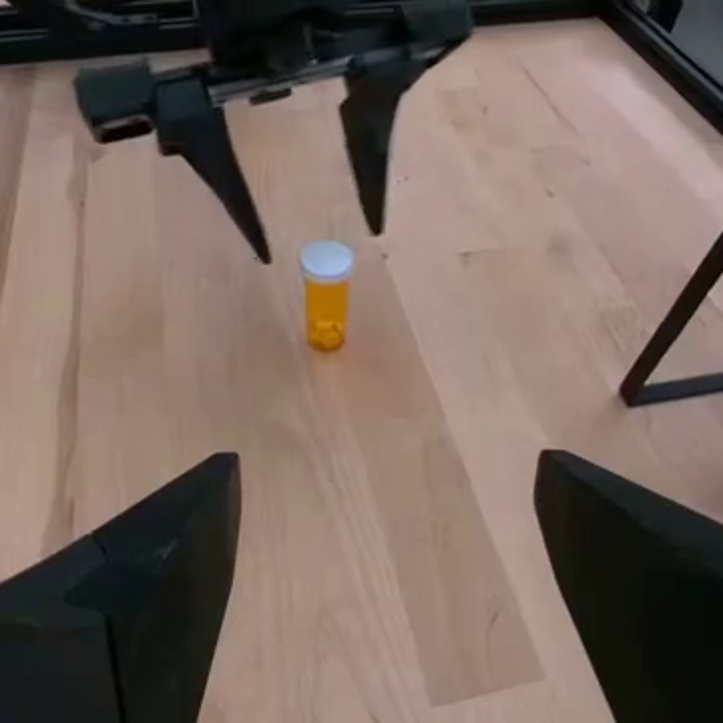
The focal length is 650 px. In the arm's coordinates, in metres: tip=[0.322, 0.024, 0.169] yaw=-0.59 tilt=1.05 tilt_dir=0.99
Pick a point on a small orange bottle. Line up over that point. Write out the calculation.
Small orange bottle: pixel (328, 258)
Going straight down, the gripper lands at: (359, 716)
Error right in the picture ≈ -0.011 m
Error up in the picture ≈ 0.192 m
Picture right, in the arm's axes = (cos(yaw), sin(yaw)) = (cos(-0.59), sin(-0.59)) = (0.831, -0.556)
Picture up, in the arm's axes = (-sin(yaw), cos(yaw)) = (0.556, 0.831)
Move = error right * picture right + error up * picture up = -0.011 * (0.831, -0.556) + 0.192 * (0.556, 0.831) = (0.098, 0.166) m
Goal = tip + move = (0.322, 0.024) + (0.098, 0.166) = (0.420, 0.190) m
Distance to move = sqrt(0.098^2 + 0.166^2) = 0.193 m
Already lined up (within 0.02 m)? 0.193 >= 0.02, so no
